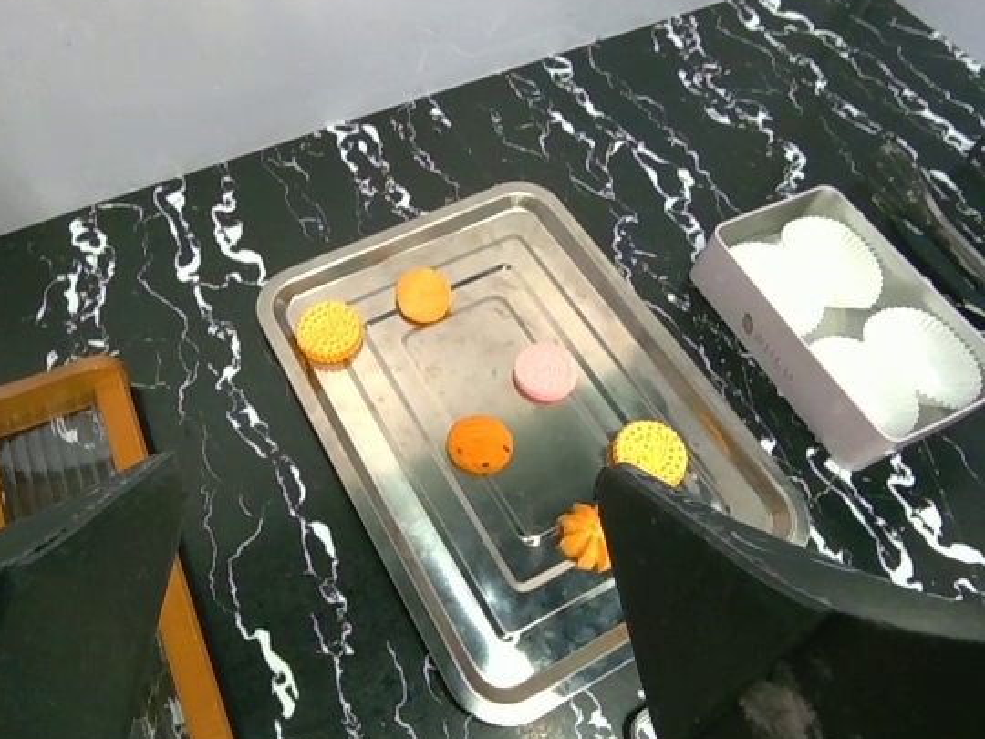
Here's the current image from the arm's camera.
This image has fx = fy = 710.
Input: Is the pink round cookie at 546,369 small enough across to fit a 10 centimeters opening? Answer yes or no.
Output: yes
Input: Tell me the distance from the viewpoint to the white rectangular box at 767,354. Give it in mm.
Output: 506 millimeters
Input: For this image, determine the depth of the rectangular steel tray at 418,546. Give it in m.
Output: 0.449 meters
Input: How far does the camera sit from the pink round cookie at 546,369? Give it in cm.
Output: 50.7 centimeters
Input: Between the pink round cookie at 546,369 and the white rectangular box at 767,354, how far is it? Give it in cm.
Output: 15.9 centimeters
